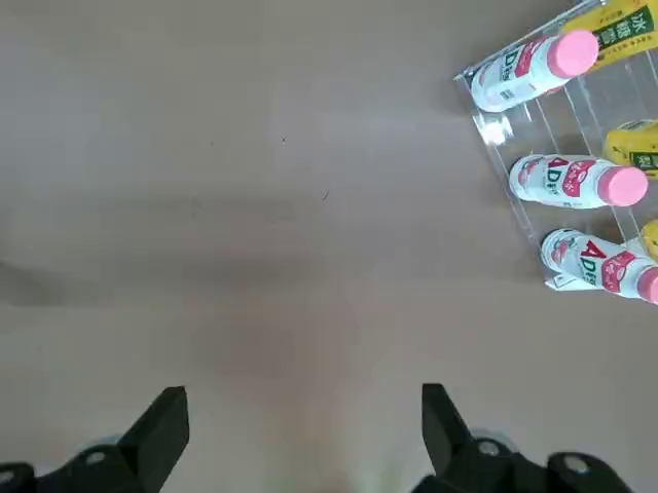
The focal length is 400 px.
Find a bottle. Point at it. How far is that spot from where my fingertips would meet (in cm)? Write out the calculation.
Where the fingertips would meet: pixel (308, 387), depth: about 15.6 cm
Bottle: pixel (540, 66), depth: about 38.5 cm
Forward = object depth - fingertip depth = 38.5 - 15.6 = 22.9 cm
Right of the fingertips: about 21.3 cm
Down from the fingertips: about -23.3 cm
Distance = sqrt(forward^2 + right^2 + down^2) = sqrt(22.9^2 + 21.3^2 + (-23.3)^2) = 39.0 cm
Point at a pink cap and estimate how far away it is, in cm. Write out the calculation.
Pixel: (574, 50)
Edges: (566, 34), (580, 74)
Apparent span = sqrt((580 - 566)^2 + (74 - 34)^2) = 42 px
Actual span: about 3.8 cm
Depth = focal length * actual span / apparent span = 400 * 3.8 / 42 = 36.2 cm
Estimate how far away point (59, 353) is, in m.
0.64
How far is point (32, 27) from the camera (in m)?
0.54
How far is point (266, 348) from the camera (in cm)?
63.7
